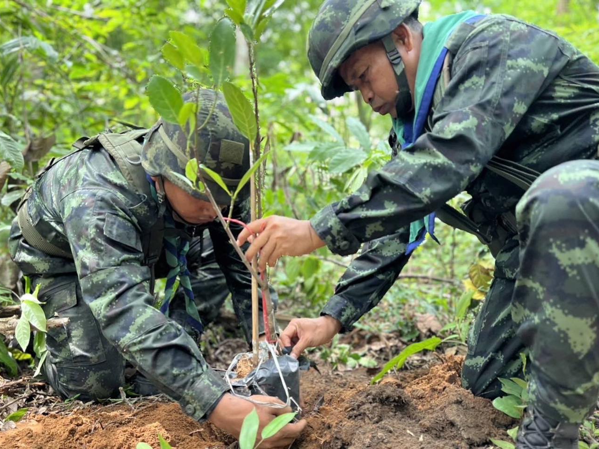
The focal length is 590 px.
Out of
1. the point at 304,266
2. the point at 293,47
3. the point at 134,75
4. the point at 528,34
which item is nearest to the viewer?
the point at 528,34

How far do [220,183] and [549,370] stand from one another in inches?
45.3

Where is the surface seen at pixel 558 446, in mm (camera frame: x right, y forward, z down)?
(776, 1786, 667)

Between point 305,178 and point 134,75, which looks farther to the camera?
point 134,75

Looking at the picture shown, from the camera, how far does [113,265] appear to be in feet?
7.69

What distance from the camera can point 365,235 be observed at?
197cm

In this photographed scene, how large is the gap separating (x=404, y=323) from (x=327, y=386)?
101 cm

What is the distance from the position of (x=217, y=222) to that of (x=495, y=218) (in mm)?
1441

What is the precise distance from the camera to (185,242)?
125 inches

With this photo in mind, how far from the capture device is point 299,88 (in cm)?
438

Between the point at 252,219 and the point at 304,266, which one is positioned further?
the point at 304,266

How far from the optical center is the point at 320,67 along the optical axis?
2382 millimetres

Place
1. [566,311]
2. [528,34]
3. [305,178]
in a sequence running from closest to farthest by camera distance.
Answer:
[566,311], [528,34], [305,178]

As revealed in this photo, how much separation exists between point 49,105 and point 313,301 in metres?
2.85

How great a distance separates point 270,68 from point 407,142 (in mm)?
12670

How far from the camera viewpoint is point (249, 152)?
2.48m

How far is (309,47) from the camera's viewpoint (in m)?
2.37

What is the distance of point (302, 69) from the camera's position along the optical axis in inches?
545

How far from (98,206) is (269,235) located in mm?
862

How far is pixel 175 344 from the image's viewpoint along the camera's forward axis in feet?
7.18

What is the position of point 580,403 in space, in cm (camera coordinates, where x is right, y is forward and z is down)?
(82, 173, 52)

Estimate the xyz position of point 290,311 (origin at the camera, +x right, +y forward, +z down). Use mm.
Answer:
(-59, 4050, 593)

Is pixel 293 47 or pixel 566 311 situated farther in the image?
pixel 293 47
